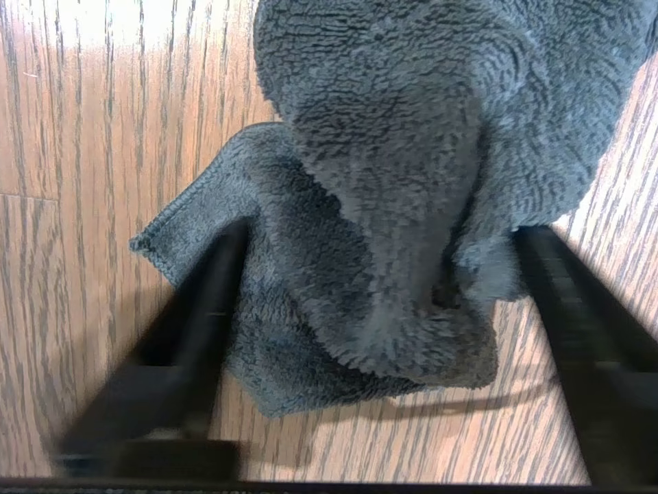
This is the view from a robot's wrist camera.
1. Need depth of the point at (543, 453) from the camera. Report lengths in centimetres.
19.9 cm.
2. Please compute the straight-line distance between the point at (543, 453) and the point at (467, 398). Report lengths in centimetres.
5.0 cm.
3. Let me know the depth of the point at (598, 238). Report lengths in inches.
6.6 in.
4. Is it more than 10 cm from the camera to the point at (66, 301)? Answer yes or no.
Yes.
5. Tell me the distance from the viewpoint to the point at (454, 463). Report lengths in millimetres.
202 mm.
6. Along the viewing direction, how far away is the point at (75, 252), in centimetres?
17.8 cm.
